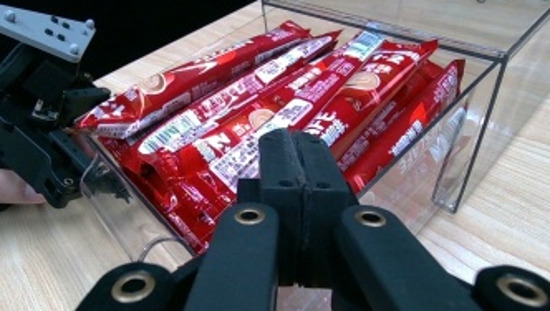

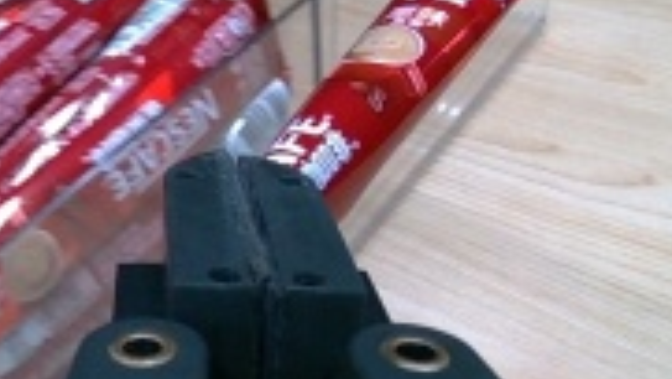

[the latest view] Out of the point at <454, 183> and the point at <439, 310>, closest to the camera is the point at <439, 310>.
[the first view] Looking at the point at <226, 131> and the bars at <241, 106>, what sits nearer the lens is the point at <226, 131>.
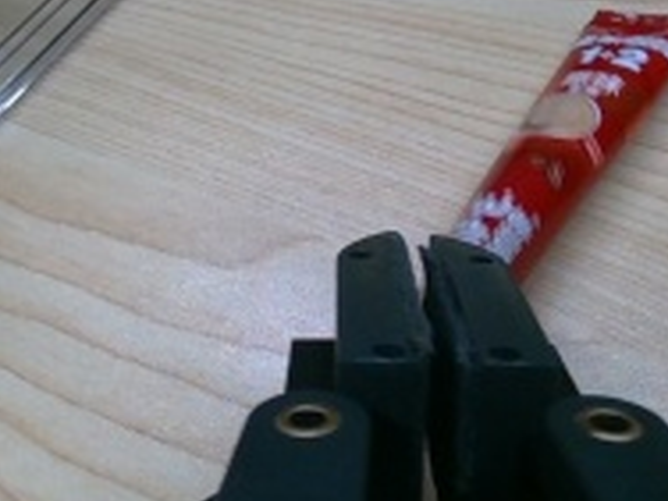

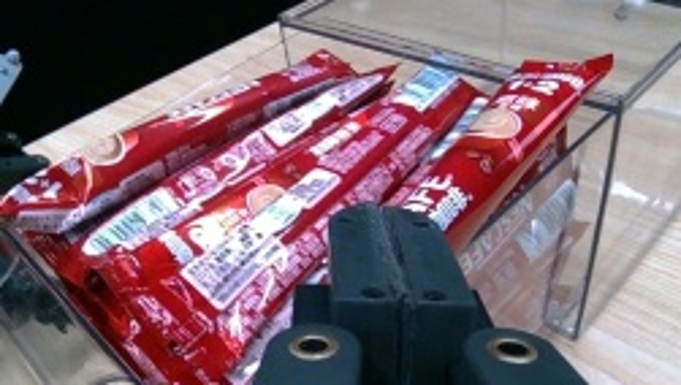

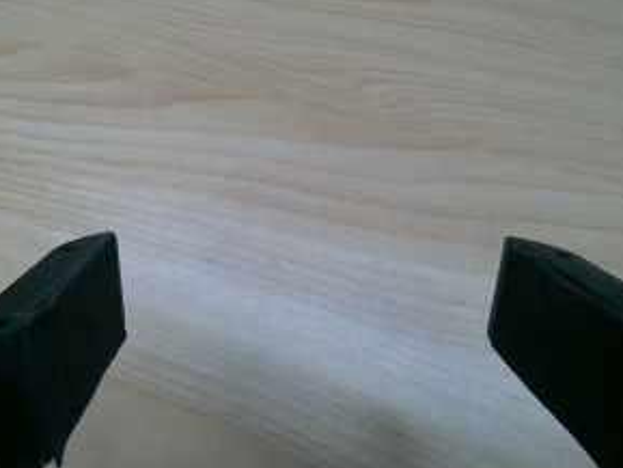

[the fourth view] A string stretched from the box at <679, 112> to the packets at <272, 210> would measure 162 millimetres.
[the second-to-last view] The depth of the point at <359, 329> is 80 millimetres.
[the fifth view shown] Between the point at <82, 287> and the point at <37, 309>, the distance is 12 millimetres.
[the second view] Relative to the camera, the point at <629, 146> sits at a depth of 321 millimetres.
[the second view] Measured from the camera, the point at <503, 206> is 297 millimetres away.
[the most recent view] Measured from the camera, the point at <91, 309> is 77 millimetres away.
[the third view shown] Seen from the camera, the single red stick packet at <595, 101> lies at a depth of 145 millimetres.
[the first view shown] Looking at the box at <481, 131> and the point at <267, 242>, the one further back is the box at <481, 131>.
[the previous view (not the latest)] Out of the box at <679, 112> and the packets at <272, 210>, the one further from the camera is the box.
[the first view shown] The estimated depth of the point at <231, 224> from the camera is 71 millimetres.
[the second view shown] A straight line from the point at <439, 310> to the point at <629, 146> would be 108 millimetres long.
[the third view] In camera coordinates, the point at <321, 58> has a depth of 177 millimetres.
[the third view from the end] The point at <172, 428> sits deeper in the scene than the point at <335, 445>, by 58 millimetres.
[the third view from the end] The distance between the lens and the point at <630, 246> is 137 millimetres.
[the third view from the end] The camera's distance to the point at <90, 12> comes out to 192 millimetres.
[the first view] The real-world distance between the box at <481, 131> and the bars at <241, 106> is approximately 122 millimetres.
